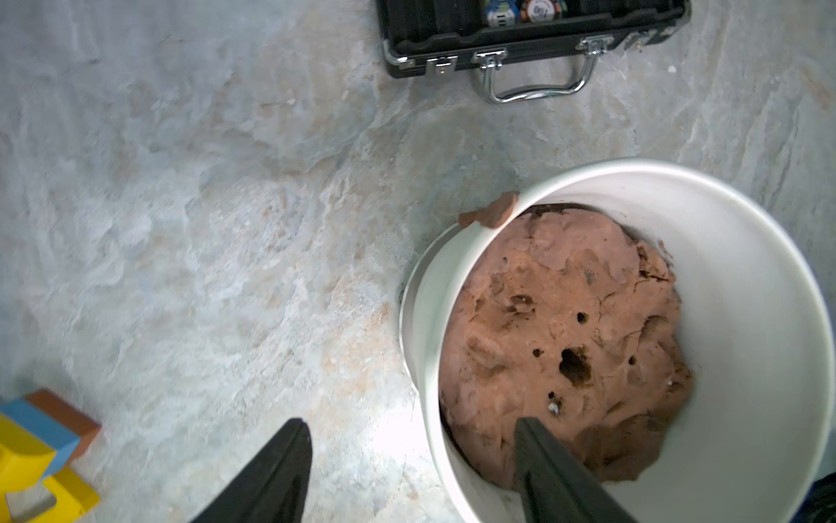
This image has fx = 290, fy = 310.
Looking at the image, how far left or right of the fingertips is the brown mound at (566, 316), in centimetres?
Right: 10.0 centimetres
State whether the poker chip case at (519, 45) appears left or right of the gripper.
Right
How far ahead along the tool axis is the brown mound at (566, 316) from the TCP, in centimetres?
Around 9.4 centimetres
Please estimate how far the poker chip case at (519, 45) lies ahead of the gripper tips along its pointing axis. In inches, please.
Around 10.6 inches
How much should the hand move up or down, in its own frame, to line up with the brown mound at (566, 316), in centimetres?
Down: 2.6 centimetres
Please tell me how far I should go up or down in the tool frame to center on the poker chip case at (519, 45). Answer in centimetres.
Up: 13.6 centimetres
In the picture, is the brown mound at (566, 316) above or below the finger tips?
Above
